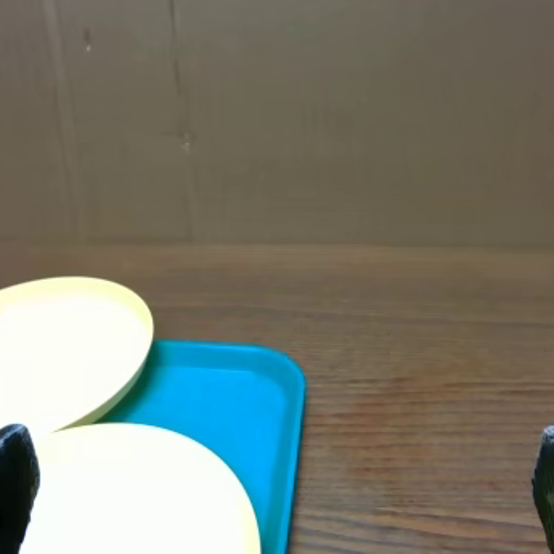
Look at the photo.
To retreat from the pale plate at column 28, row 360, should a gripper at the image's centre head right or left in the picture?

Right.

Does the pale plate at column 28, row 360 lie within pixel columns 0 to width / 2?

Yes.

